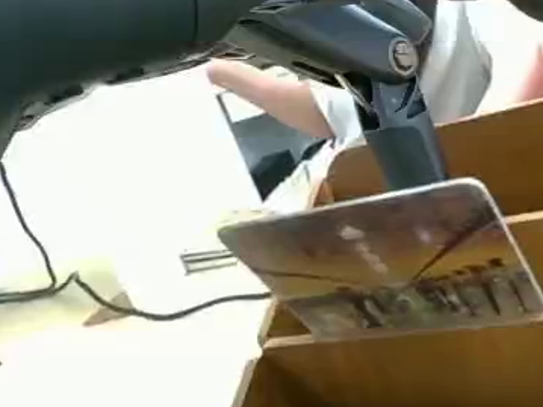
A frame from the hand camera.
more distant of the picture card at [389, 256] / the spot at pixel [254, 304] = the spot at pixel [254, 304]
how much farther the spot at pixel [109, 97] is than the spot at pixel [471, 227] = 43.6cm
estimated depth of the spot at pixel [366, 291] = 12.8cm
